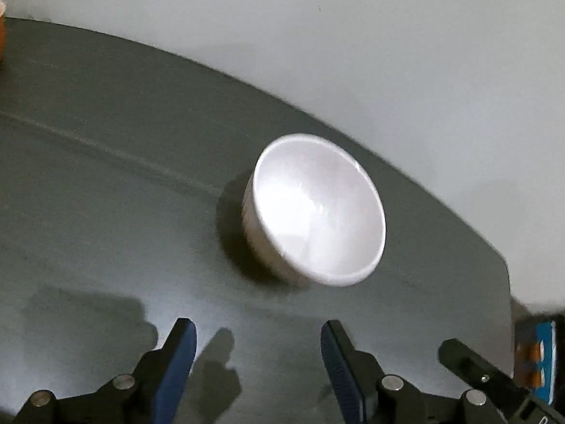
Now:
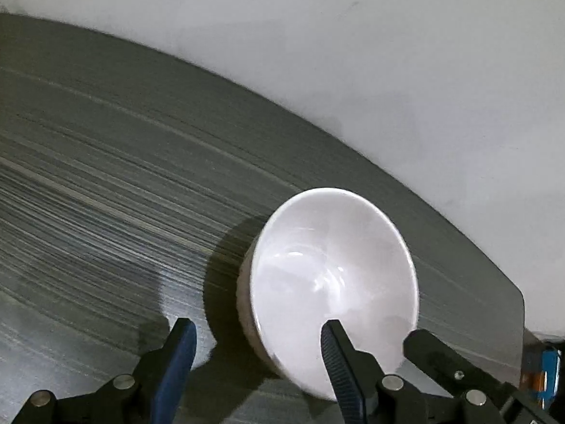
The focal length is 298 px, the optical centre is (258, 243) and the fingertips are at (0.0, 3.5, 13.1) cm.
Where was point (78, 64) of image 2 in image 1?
[97, 60]
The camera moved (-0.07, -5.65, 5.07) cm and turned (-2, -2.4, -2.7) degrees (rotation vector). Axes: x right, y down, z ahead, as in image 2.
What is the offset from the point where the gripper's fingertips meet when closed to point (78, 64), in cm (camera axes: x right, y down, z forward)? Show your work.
Same point in image 1: (97, 60)
Lens distortion: large, but it mostly cancels out here
Corrected for the turn = (97, 60) rotated by (2, 2.4, 2.7) degrees = (118, 42)
Parallax in x = 118 - 78 = 40 px
Pixels from centre = 118 - 258 = -140 px
Depth = (focal length × move right - pixels from centre × move ahead) / parallax = (298 × (-0.07) - (-140) × 5.07) / 40 = (-20.86 - (-709.8)) / 40 = 688.94 / 40 = 17.2 cm
Right of the camera ≈ -14.2 cm
Down from the camera ≈ -14.1 cm
Offset = (right, down, depth) - fingertips = (-14.2, -14.1, 17.2) - (0.0, 3.5, 13.1) = (-14.2, -17.6, 4.1) cm
Between the fingers? no
